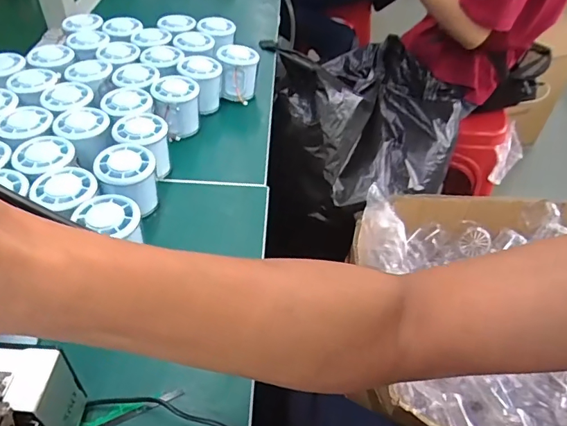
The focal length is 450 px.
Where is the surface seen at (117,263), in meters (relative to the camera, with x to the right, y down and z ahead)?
(-0.065, 0.020, 0.174)

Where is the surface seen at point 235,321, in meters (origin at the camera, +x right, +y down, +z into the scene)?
(-0.023, 0.052, 0.215)

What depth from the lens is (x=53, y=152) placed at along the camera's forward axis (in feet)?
1.446

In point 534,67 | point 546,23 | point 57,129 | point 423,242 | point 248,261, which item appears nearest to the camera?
point 248,261

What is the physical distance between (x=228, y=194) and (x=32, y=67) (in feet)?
1.011

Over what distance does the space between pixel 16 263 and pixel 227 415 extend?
22.3 cm

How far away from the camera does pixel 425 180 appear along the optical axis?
0.892m

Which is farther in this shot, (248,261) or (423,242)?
(423,242)

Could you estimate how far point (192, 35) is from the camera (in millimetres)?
634

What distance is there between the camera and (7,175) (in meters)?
0.411

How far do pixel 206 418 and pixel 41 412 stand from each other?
107 mm

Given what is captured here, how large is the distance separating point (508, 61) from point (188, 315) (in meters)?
1.104

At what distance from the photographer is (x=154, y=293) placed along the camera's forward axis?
183 mm

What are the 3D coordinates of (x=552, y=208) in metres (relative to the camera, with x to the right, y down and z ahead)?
(0.487, -0.008, 0.822)

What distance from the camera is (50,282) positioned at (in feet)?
0.509

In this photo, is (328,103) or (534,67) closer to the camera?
(328,103)

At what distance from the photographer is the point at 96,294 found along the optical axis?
0.168 meters

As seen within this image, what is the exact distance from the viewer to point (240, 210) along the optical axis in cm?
48.1

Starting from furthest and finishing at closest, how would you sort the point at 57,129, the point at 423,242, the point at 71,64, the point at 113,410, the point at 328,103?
the point at 423,242 → the point at 328,103 → the point at 71,64 → the point at 57,129 → the point at 113,410

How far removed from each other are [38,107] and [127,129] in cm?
11.1

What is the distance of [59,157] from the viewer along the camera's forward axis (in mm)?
438

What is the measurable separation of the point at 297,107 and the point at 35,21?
530mm

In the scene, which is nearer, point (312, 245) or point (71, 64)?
point (71, 64)
